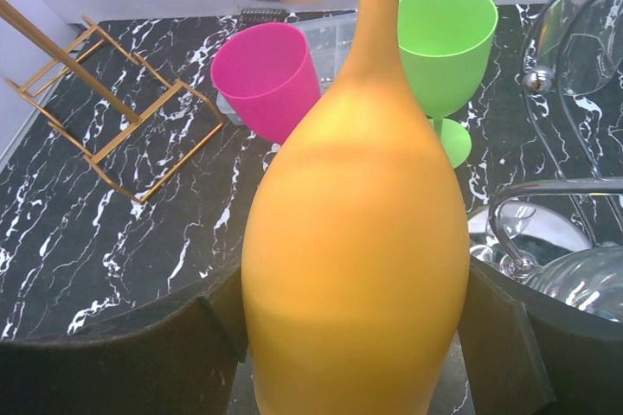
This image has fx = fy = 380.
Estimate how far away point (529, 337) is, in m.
0.078
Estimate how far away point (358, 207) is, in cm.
8.6
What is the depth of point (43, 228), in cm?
48.3
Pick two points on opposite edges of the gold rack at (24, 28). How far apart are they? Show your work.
Actual size ~ 16.9 cm
Edges: (48, 123), (123, 48)
Size in the image = sqrt((123 - 48)**2 + (123 - 48)**2) = 106 px
